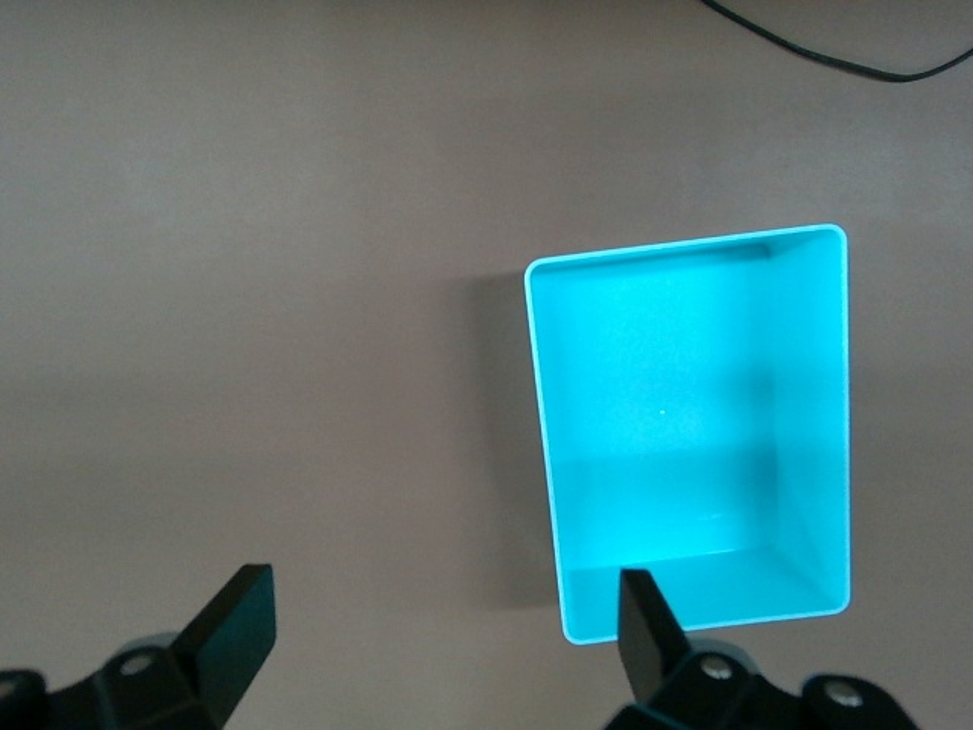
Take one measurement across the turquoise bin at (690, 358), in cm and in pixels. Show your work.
Physical size: about 25.0 cm
Edges: (544, 451), (847, 418)
Size in pixels = sqrt((847 - 544)^2 + (451 - 418)^2) = 305 px
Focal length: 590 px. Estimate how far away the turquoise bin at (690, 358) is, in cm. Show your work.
Depth = focal length * physical size / size in pixels = 590 * 25.0 / 305 = 48.4 cm
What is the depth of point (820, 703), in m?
0.094
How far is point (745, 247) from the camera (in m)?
0.521
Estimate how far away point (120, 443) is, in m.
0.548
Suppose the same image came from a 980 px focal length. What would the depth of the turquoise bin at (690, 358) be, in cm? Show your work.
Depth = focal length * physical size / size in pixels = 980 * 25.0 / 305 = 80.3 cm
